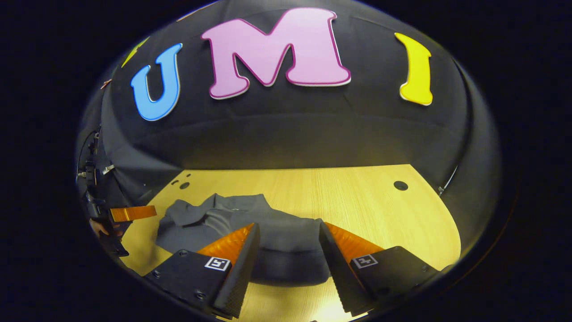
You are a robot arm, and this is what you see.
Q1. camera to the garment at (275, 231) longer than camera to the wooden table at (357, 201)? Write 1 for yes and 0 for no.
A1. 0

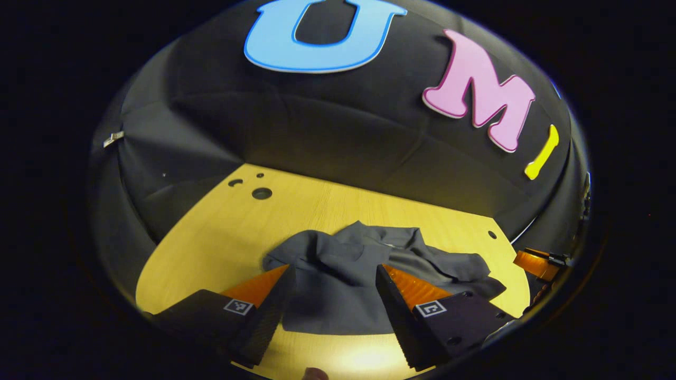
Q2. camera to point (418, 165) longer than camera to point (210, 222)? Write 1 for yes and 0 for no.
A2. 1

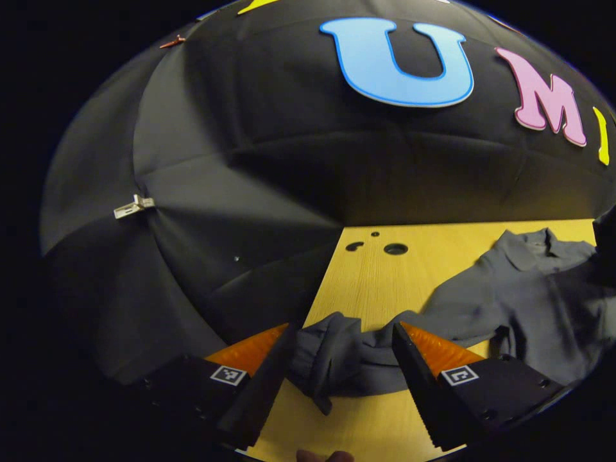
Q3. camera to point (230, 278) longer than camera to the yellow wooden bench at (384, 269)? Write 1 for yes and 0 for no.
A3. 1

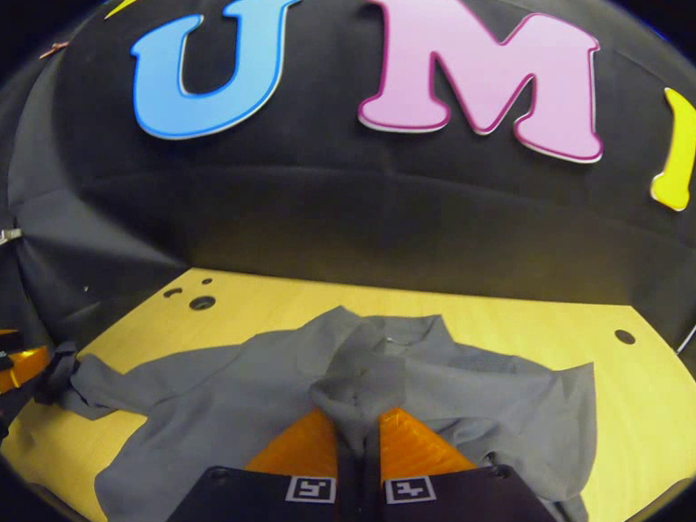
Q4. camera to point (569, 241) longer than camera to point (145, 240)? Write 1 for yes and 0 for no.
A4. 0

